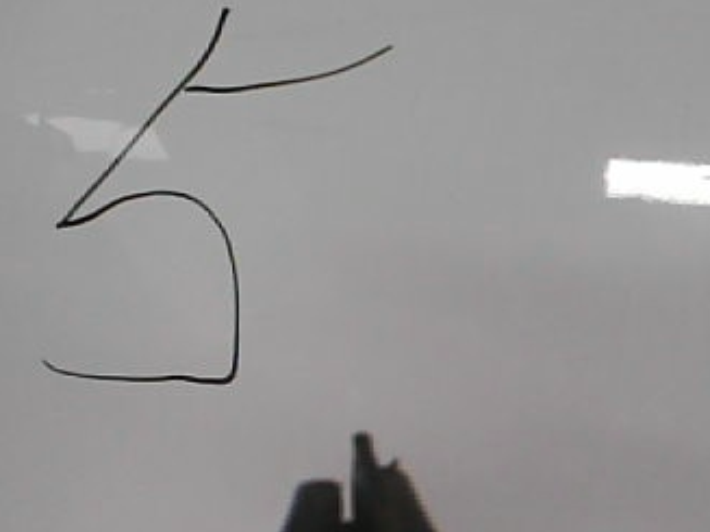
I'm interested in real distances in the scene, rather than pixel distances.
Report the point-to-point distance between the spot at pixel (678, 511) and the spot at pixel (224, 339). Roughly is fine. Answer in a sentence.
The distance from the spot at pixel (678, 511) to the spot at pixel (224, 339) is 7 inches.

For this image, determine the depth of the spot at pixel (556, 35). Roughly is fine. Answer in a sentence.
The range from the camera to the spot at pixel (556, 35) is 14 inches.

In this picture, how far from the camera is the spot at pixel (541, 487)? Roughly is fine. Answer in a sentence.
The camera depth at the spot at pixel (541, 487) is 15 inches.

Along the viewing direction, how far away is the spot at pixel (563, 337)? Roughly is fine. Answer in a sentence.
The estimated depth of the spot at pixel (563, 337) from the camera is 14 inches.

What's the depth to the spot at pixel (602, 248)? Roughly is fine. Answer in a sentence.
The estimated depth of the spot at pixel (602, 248) from the camera is 14 inches.

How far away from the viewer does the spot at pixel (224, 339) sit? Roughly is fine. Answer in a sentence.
Measured from the camera, the spot at pixel (224, 339) is 16 inches away.

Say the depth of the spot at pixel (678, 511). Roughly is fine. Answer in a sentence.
The spot at pixel (678, 511) appears at a camera distance of 14 inches.

